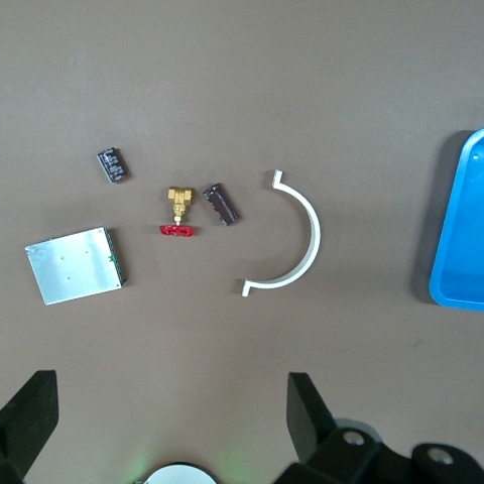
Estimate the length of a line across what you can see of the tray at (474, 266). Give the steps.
Real size ≈ 25.4 cm
Opposite edges: (472, 135), (472, 309)
Size in the image = 309 - 135 = 174 px
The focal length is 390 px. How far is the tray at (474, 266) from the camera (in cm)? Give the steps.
Distance = focal length × real size / size in the image = 390 × 25.4 / 174 = 56.9 cm
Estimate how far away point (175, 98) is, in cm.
57.3
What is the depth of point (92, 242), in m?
0.589
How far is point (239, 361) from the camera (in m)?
0.659
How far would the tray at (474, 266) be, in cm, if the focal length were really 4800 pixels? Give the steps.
Distance = focal length × real size / size in the image = 4800 × 25.4 / 174 = 700.7 cm
